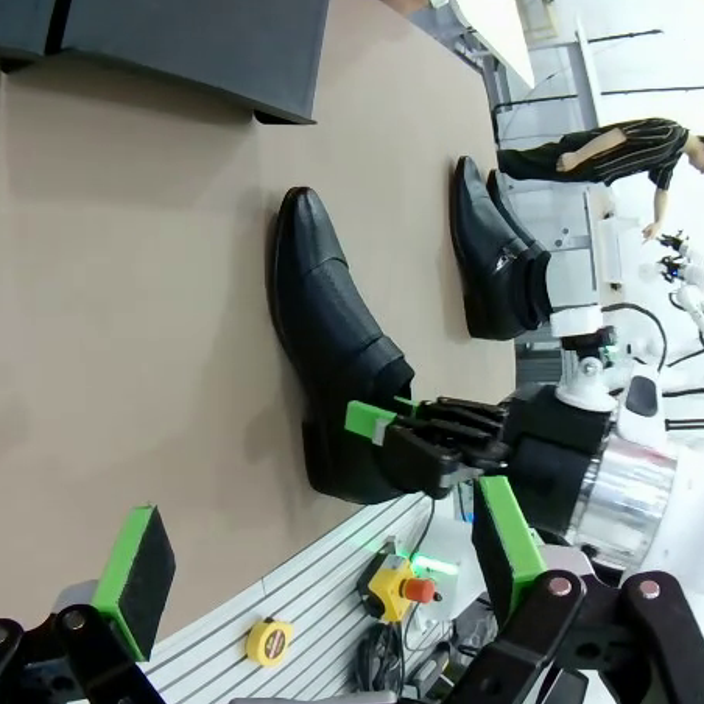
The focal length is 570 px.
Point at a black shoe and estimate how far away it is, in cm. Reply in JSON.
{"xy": [343, 357], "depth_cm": 43.5}
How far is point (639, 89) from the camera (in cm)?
305.7
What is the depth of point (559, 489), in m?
0.319
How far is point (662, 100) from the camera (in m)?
2.963
